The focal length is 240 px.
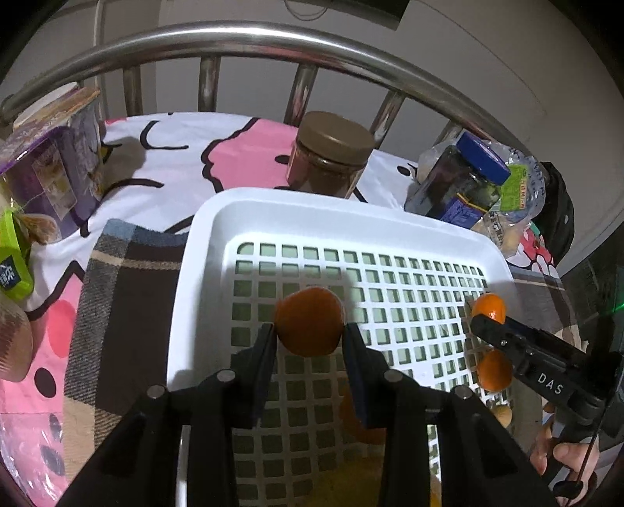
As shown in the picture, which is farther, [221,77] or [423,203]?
[221,77]

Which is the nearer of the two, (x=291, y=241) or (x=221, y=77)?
(x=291, y=241)

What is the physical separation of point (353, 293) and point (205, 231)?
0.107 m

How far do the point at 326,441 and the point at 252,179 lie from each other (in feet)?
0.744

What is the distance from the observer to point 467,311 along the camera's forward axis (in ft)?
0.622

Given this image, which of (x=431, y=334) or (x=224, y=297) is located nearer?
(x=224, y=297)

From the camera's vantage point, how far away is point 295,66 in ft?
0.819

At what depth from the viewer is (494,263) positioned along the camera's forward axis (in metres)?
0.221

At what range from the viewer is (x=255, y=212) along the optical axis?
0.525 feet

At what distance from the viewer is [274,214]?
16.4 cm

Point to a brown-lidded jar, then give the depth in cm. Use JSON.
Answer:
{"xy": [331, 156], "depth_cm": 18.3}

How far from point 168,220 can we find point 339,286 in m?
0.145

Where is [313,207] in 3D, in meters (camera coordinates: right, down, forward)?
(0.004, -0.043, 0.166)

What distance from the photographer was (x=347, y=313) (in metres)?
0.158

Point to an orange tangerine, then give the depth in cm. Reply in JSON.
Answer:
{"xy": [310, 322], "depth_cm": 10.8}

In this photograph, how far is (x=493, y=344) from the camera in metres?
0.139

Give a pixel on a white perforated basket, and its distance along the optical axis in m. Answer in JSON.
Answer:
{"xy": [202, 272], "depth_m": 0.121}

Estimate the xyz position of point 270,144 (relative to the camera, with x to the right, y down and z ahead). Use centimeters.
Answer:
(-4.6, -15.1, 26.0)

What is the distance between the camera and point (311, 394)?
0.409ft

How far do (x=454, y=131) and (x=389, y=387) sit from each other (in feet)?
1.506

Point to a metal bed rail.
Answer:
[273,35]
